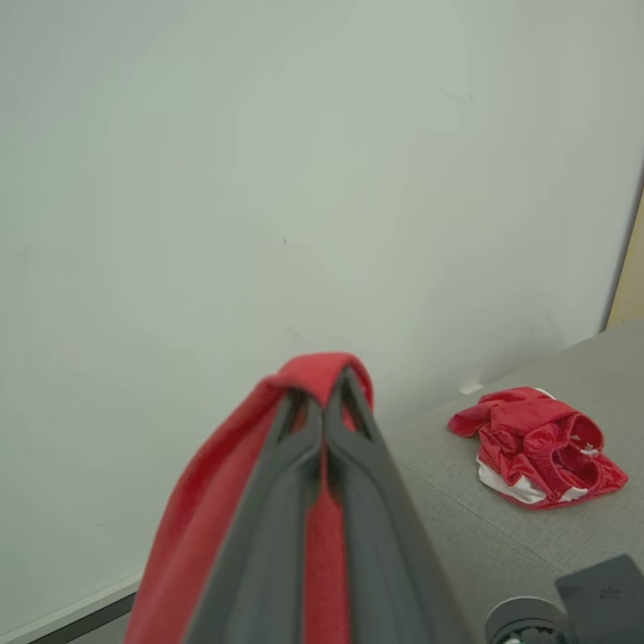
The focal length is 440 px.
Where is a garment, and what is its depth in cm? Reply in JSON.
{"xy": [543, 463], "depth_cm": 51.1}
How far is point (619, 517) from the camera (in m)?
0.487
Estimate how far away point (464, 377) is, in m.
1.175
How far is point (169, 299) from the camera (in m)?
0.627
